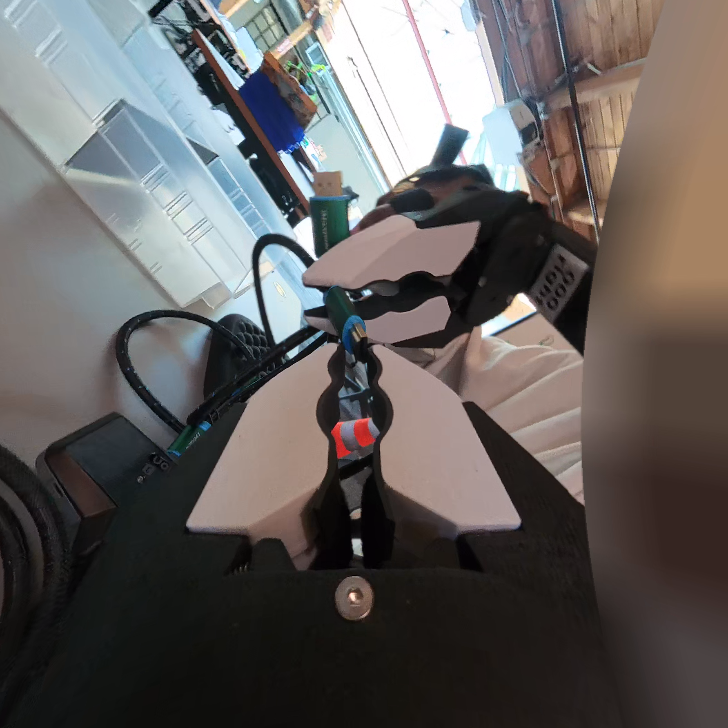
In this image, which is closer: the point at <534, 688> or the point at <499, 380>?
point at <534, 688>
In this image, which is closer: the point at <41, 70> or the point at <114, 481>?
point at <114, 481>
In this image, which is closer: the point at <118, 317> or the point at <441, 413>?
point at <441, 413>
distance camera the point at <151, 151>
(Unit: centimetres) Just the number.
25.2
